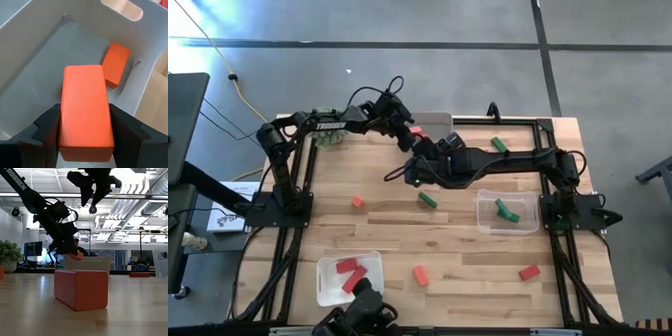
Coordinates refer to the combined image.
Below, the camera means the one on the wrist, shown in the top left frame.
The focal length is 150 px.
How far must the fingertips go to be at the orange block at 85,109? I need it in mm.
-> 17 millimetres.
